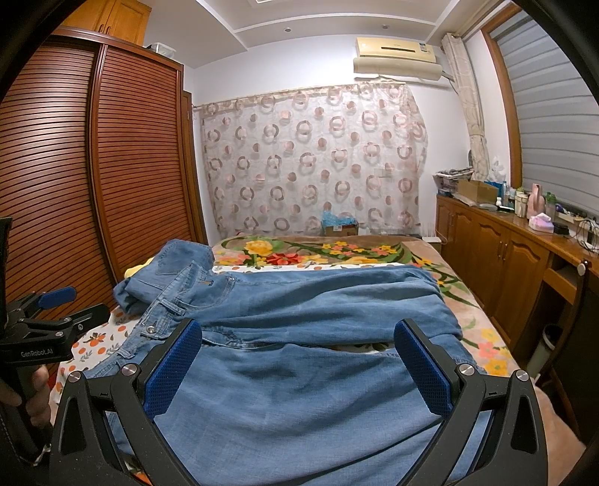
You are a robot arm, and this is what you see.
### What's the additional depth of point <112, 337> compared with point <355, 408>?
Options: 0.116 m | 0.216 m
0.116 m

### How far away does point <266, 297> sit from the point where this was shot?
Options: 0.761 m | 0.374 m
0.374 m

### Measure how much further back point <244, 292> is relative to point <328, 395>.
Options: 0.338 m | 0.186 m
0.186 m

### How far into the scene is point <336, 200>, counting from the camera?
Options: 3.649 m | 2.121 m | 1.233 m
2.121 m

